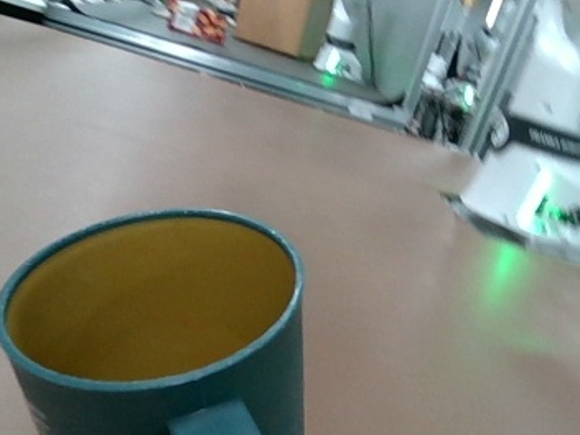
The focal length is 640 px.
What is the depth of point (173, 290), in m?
0.191
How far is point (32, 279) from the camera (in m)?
0.158
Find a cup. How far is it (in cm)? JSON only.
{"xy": [152, 318], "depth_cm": 19.1}
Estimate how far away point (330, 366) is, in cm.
37.7
